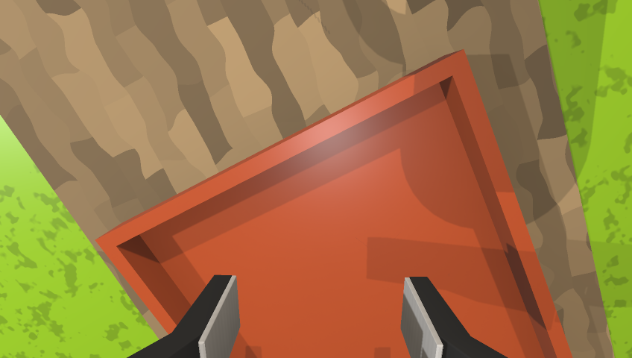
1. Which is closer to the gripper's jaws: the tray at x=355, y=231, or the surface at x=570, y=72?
The tray is the nearer one.
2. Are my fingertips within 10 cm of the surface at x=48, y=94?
No.
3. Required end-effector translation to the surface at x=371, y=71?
Move the gripper 2.3 cm to the right, 8.4 cm up and 4.7 cm forward.
